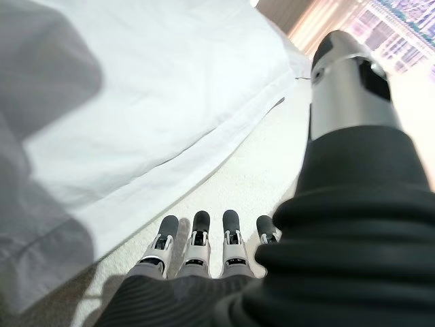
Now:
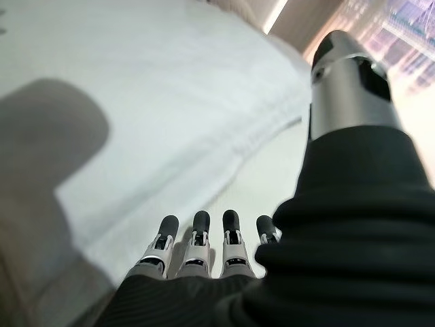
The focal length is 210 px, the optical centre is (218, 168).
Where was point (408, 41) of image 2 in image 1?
[389, 25]
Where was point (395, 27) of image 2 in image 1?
[378, 9]
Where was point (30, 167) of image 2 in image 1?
out of view
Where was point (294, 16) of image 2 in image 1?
out of view
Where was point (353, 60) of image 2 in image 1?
on the gripper
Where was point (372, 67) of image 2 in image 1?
on the gripper
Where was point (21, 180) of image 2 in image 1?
out of view
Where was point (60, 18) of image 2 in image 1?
out of view
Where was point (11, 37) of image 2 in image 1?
out of view
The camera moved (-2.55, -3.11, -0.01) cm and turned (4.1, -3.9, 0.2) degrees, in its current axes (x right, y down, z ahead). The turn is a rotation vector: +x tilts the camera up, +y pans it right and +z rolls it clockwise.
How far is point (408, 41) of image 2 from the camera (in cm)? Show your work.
Same point in image 1: (389, 25)
Lens distortion: small
Corrected for the turn = (389, 25) rotated by (-4.1, 3.9, -0.2) degrees = (405, 38)
Disparity in x = 405 − 408 = -3 px, too small to triangulate
Depth by eye ≈ 181.9 cm
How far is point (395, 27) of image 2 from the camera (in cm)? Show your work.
Same point in image 1: (378, 9)
Lens distortion: small
Corrected for the turn = (378, 9) rotated by (-4.1, 3.9, -0.2) degrees = (392, 23)
Disparity in y = 23 − 27 = -4 px, too small to triangulate
Depth by eye ≈ 184.6 cm
